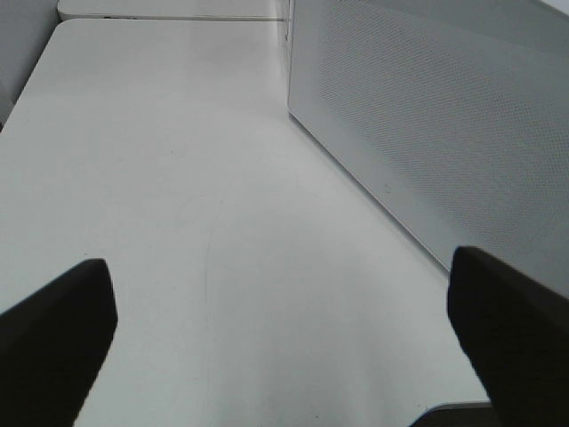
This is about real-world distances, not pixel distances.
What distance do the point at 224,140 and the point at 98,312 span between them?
0.417m

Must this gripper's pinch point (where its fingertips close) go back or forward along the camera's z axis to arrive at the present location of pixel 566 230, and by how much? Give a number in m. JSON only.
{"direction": "forward", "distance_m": 0.163}

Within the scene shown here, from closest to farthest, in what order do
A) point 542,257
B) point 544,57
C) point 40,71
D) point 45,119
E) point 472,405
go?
point 544,57 < point 542,257 < point 472,405 < point 45,119 < point 40,71

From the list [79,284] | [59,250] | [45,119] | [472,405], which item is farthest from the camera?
[45,119]

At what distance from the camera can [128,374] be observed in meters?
0.339

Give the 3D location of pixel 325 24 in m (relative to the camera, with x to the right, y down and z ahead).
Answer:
(0.040, -0.158, 0.412)

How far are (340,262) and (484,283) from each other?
306 millimetres

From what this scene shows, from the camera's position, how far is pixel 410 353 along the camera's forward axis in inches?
13.99

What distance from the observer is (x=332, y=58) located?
42.3 cm

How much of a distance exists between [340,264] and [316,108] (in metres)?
0.178

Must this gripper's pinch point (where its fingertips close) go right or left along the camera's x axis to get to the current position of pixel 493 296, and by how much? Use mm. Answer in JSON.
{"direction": "right", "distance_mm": 49}

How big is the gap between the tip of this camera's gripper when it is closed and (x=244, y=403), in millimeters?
242

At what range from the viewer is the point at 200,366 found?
0.343m

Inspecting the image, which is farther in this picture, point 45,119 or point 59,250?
point 45,119

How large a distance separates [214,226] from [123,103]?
0.762 feet

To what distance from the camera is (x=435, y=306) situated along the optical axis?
1.255 ft

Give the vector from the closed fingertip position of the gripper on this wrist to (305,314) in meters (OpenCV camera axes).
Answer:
(0.019, 0.071, 0.254)

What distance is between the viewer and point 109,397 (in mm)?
327

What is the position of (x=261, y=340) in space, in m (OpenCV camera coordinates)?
(-0.017, 0.119, 0.358)

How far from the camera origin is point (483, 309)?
0.351ft

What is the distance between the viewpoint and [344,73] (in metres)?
0.416

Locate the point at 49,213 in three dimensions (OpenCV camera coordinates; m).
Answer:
(-0.231, 0.020, 0.439)

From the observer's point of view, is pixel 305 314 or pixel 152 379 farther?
pixel 305 314

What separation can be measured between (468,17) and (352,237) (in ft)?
0.716

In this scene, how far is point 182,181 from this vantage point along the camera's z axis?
0.471 meters

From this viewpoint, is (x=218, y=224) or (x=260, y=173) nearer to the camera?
(x=218, y=224)

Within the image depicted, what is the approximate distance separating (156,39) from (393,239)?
462 millimetres
